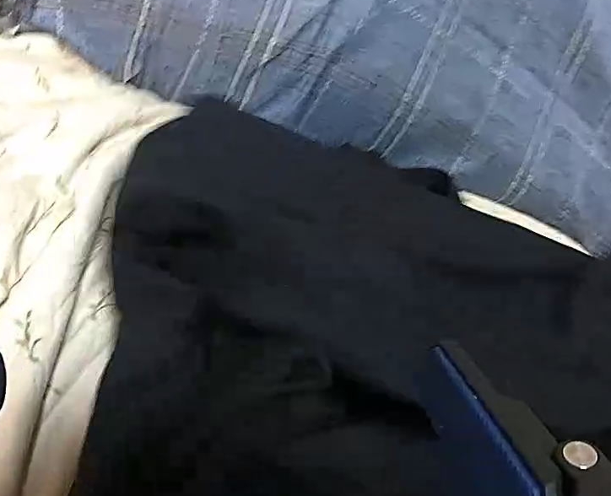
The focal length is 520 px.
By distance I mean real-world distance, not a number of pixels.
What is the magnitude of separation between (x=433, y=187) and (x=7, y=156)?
351mm

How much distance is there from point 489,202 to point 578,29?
0.210 meters

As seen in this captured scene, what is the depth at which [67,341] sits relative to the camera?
20.4 centimetres

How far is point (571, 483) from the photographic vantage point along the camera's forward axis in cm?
7.1

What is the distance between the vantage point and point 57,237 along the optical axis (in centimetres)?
23.4

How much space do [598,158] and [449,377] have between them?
1.708 feet

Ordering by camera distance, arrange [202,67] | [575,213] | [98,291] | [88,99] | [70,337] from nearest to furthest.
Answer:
1. [70,337]
2. [98,291]
3. [88,99]
4. [202,67]
5. [575,213]

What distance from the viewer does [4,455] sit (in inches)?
5.83

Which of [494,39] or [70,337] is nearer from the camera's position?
[70,337]

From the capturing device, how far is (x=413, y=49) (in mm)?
435

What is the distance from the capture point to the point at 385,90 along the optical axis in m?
0.445

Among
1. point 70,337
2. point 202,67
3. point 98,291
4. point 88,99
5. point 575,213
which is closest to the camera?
point 70,337

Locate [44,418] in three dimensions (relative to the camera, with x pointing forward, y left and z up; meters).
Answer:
(0.171, 0.095, -0.067)

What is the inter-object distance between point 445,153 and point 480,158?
4.0cm

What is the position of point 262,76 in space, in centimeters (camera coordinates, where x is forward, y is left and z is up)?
(42.1, 3.4, 14.4)

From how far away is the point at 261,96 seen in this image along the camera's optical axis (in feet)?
1.414

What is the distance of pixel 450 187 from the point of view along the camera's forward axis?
18.50 inches

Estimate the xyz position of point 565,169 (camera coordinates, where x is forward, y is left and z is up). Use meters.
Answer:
(0.511, -0.285, 0.076)

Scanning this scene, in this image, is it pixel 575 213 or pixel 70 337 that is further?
pixel 575 213

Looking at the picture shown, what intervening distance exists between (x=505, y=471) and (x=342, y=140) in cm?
40.2

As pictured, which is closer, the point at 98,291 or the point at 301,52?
the point at 98,291

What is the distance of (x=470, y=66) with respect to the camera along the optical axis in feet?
1.486

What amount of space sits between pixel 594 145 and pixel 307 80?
0.335 metres
